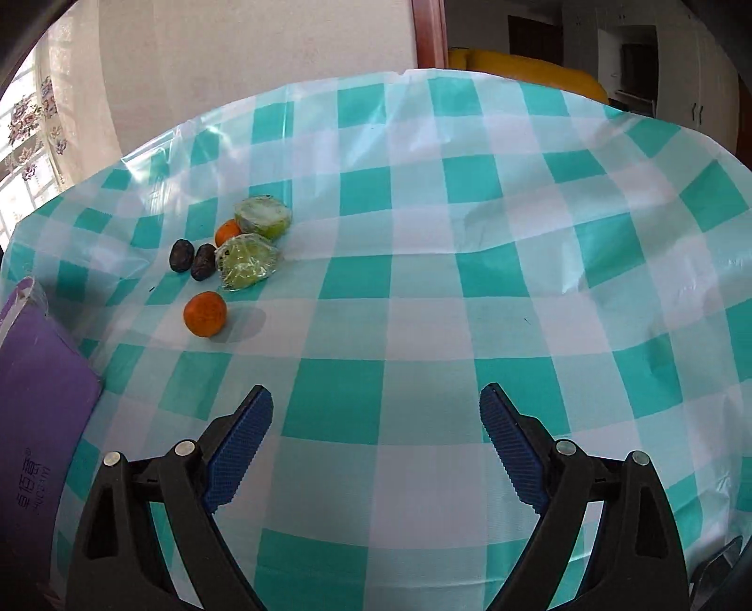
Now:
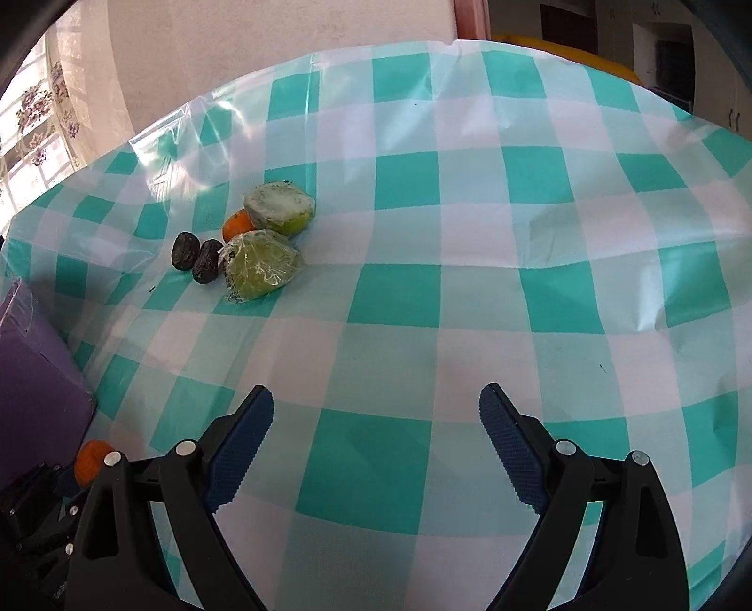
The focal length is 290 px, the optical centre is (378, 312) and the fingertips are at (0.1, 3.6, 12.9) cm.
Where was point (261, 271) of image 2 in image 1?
[251, 265]
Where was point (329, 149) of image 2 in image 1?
[302, 168]
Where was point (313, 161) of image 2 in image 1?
[289, 178]
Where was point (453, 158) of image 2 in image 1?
[403, 170]
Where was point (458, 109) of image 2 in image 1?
[407, 130]
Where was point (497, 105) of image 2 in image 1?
[439, 124]
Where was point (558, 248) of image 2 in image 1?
[488, 234]
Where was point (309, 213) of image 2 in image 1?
[287, 220]
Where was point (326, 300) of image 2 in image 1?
[302, 285]
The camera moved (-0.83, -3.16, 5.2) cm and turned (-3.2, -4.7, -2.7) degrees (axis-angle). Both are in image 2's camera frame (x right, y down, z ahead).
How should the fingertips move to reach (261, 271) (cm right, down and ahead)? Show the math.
Match in image 1: (251, 265)
Lens distortion: too large to triangulate
Depth ≈ 19.4 cm
Right of the camera ≈ -8.3 cm
Down from the camera ≈ -2.9 cm
From the fingertips = (right, down, depth) − fingertips = (-8.3, -2.9, 19.4) − (0.1, 3.6, 12.9) = (-8.4, -6.5, 6.5) cm
Would closing now pinch that exact spot? no
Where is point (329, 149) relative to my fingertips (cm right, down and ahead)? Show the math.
Match in image 1: (302, 168)
Lens distortion: too large to triangulate
Depth ≈ 24.2 cm
Right of the camera ≈ -4.7 cm
Down from the camera ≈ -15.4 cm
From the fingertips = (right, down, depth) − fingertips = (-4.7, -15.4, 24.2) − (0.1, 3.6, 12.9) = (-4.8, -19.0, 11.3) cm
Would closing now pinch that exact spot? no
